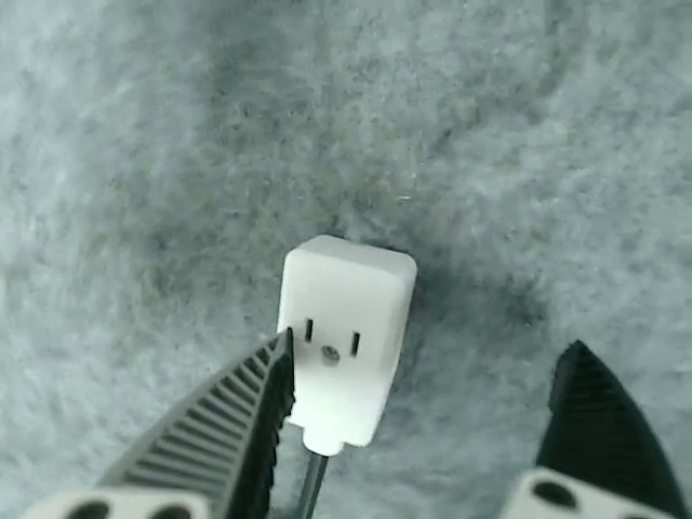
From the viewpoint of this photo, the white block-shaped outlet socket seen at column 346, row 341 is 12.6 centimetres away.
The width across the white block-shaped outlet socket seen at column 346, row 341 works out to 2.8 centimetres.
